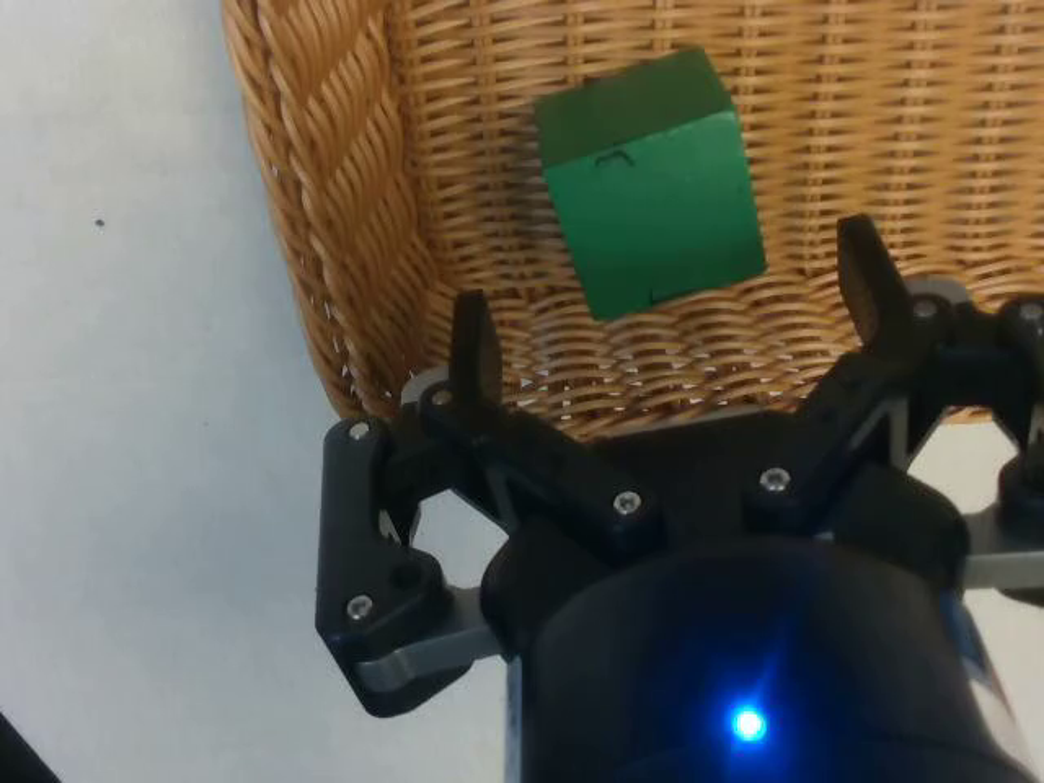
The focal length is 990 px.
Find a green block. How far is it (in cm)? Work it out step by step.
Location: (646, 175)
Edges: (618, 75), (688, 293)
Apparent span = √((688 - 618)² + (293 - 75)²) = 229 px
Real span ≈ 6.4 cm
Depth = focal length · real span / apparent span = 990 · 6.4 / 229 = 27.7 cm
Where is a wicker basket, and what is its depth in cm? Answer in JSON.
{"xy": [893, 113], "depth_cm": 30.1}
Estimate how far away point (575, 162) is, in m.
0.251
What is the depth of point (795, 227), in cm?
32.3
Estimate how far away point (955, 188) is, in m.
0.314
